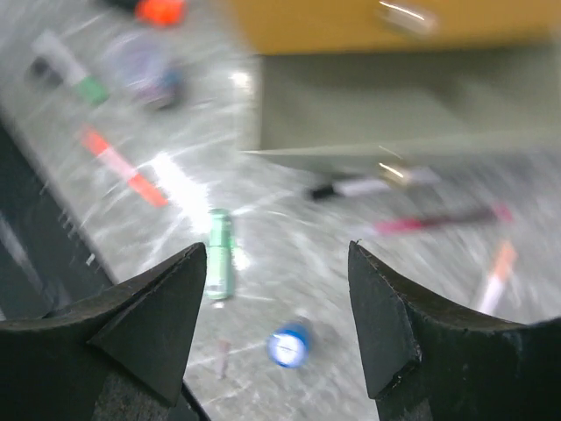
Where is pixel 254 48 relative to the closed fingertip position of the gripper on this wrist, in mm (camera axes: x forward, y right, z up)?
(102, -18, 136)

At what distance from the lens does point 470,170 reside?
309 millimetres

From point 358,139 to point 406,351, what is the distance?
0.278m

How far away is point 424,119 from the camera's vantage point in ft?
1.059

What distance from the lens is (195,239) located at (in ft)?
1.133

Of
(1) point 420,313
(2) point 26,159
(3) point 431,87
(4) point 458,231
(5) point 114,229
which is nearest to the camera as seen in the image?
(1) point 420,313

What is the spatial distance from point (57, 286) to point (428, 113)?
41.6 centimetres

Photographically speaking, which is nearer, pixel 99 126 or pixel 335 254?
pixel 335 254

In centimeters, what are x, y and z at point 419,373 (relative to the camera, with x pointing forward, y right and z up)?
(6.7, 2.6, -3.2)

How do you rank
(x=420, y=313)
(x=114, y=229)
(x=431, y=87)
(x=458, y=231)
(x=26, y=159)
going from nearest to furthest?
(x=420, y=313) < (x=458, y=231) < (x=431, y=87) < (x=114, y=229) < (x=26, y=159)

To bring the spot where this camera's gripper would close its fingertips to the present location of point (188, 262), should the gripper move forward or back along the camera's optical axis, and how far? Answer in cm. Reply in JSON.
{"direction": "back", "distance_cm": 2.6}

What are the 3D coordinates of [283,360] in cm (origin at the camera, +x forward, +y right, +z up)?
(25.5, -0.3, -11.3)

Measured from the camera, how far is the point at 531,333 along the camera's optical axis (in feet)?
0.132

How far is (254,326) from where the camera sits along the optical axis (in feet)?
1.060

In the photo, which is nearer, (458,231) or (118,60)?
(458,231)

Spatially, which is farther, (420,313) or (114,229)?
(114,229)

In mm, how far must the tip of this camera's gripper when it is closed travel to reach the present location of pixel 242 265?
191

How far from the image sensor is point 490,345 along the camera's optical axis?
4.5cm

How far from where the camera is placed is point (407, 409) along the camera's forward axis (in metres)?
0.077

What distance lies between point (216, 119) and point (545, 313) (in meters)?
0.348

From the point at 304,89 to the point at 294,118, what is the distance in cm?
3.0

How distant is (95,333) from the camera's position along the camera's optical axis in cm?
6.6

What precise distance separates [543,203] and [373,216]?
145 mm

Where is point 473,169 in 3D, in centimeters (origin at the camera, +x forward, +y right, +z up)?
(30.9, 16.8, 3.5)

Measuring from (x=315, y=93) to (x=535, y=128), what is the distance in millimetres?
200

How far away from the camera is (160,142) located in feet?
1.206

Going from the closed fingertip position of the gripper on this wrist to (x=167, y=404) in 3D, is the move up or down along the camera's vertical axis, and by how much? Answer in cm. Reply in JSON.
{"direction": "down", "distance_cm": 4.1}
